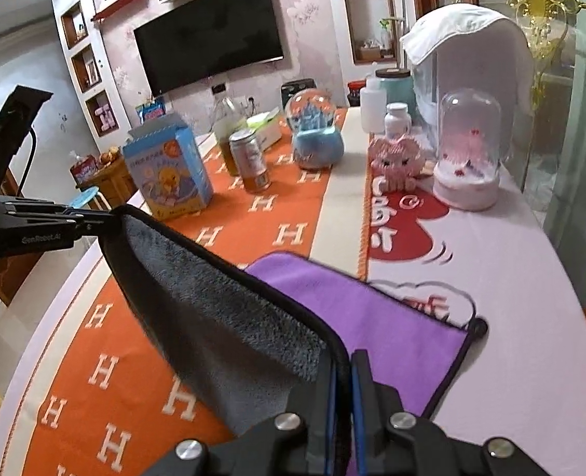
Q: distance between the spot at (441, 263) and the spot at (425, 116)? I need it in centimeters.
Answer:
Roughly 33.2 cm.
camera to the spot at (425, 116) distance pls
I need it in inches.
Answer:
About 21.1 in.
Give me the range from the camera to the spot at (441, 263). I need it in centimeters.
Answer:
35.2 cm.
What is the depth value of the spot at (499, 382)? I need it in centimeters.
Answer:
22.0 cm, roughly.
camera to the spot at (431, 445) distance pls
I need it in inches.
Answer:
Its depth is about 2.3 in.
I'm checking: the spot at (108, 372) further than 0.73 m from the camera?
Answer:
no
